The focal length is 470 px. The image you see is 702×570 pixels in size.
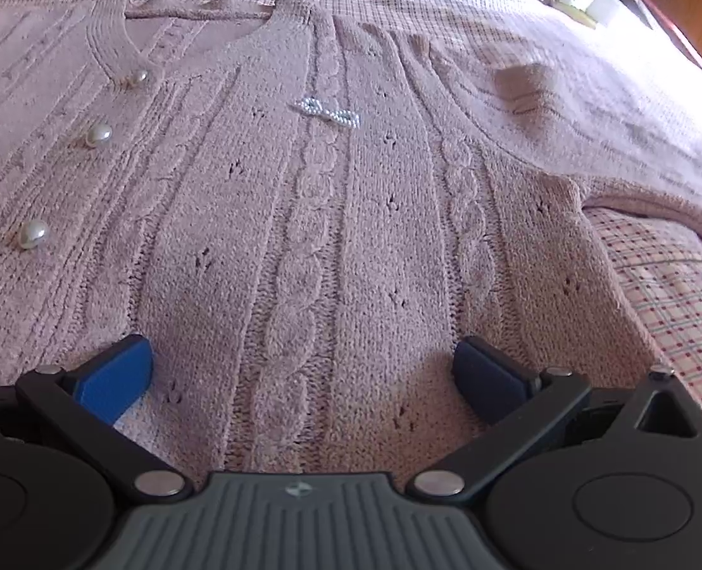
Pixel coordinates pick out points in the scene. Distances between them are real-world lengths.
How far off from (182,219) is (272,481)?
0.136 meters

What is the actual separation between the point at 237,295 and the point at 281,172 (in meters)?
0.071

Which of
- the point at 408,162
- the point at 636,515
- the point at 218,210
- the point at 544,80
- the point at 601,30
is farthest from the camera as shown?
the point at 601,30

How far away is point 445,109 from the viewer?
0.267m

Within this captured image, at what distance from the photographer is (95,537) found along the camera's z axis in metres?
0.048

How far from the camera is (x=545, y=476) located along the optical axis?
2.45 inches

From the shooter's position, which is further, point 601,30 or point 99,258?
point 601,30

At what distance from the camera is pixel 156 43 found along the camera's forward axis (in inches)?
11.12

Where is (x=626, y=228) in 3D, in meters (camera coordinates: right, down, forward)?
(0.142, -0.025, 0.213)

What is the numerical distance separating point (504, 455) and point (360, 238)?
12.7 cm

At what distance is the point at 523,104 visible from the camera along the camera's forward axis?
290 mm

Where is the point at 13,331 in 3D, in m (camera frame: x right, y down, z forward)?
(-0.111, 0.019, 0.129)

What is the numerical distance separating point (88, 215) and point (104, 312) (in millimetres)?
50

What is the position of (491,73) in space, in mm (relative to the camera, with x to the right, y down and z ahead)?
(110, -157, 325)

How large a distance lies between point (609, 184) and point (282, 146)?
187 millimetres

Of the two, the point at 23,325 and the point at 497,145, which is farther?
the point at 497,145

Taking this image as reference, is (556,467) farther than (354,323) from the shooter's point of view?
No

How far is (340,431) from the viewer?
5.30 inches

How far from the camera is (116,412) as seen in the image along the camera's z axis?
10.1 cm

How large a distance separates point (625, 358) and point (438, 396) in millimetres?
74

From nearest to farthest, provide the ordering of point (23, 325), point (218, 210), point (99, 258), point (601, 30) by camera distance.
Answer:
1. point (23, 325)
2. point (99, 258)
3. point (218, 210)
4. point (601, 30)

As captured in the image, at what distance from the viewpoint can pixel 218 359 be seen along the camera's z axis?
14.2cm

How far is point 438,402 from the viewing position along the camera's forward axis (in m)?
0.145
